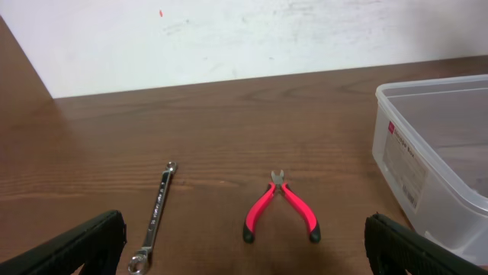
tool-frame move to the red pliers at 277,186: 39 millimeters right; 117 millimeters down; 181 millimeters forward.
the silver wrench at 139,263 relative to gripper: 108 millimeters left; 153 millimeters down; 98 millimeters forward.
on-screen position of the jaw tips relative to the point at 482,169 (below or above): Below.
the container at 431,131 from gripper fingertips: 353 millimeters.
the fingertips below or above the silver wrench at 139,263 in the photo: Above.
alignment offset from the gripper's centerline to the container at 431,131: 254 millimeters right; 67 millimeters down.
